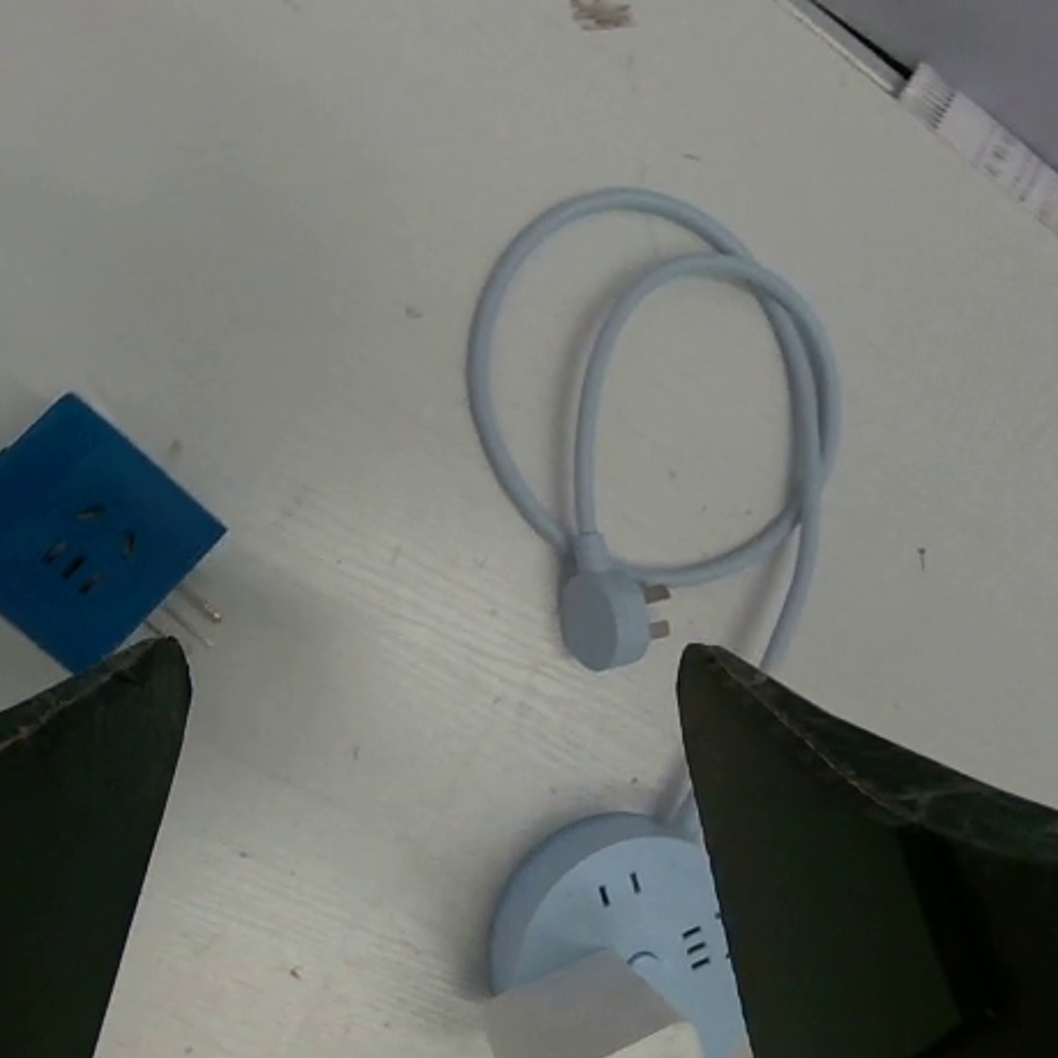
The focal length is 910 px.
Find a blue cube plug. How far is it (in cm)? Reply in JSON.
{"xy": [72, 535], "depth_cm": 24.9}
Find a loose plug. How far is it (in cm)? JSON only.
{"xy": [611, 616], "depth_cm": 32.6}
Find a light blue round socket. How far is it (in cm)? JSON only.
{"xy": [618, 904], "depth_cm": 32.5}
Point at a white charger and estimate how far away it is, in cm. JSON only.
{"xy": [607, 1049], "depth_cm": 26.8}
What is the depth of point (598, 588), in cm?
33.3
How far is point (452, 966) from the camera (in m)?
0.339
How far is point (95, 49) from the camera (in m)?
0.308
